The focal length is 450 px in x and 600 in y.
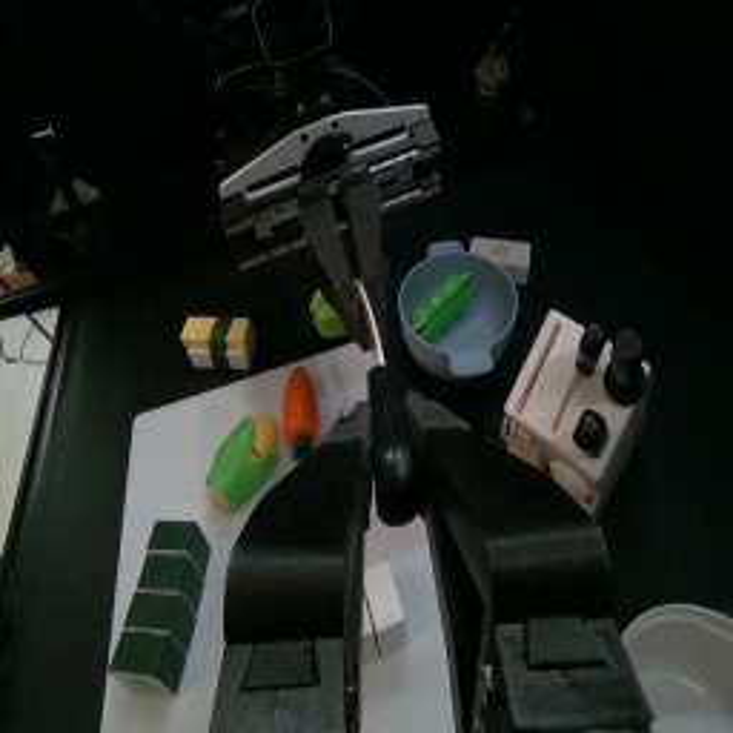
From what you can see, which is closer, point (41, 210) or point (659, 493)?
point (659, 493)

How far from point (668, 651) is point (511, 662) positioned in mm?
318

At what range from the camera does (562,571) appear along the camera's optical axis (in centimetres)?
7.1

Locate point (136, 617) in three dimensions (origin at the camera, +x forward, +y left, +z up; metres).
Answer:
(0.338, 0.177, -0.144)

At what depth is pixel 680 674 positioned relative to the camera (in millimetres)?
309

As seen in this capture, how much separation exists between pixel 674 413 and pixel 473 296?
0.22m

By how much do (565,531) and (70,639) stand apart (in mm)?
439

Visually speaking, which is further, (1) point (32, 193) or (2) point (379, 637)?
(1) point (32, 193)

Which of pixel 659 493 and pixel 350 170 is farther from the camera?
pixel 659 493

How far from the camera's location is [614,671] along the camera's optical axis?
66 mm

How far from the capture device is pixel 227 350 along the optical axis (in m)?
0.52

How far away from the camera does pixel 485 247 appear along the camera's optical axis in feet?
1.91

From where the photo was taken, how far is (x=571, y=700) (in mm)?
64

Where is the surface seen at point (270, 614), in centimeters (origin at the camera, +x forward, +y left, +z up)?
(7.1, 1.6, -3.0)

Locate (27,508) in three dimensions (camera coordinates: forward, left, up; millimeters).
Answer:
(451, 347, -110)

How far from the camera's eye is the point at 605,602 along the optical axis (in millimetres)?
72

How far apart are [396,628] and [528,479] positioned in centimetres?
26.2

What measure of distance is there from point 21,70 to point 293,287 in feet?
1.58

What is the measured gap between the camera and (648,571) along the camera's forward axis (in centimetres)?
35.7

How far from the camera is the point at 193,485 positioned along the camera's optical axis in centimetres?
44.5

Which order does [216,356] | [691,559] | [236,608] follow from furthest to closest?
[216,356] → [691,559] → [236,608]

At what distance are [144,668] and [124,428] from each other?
0.780ft

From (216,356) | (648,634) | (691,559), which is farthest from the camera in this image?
(216,356)
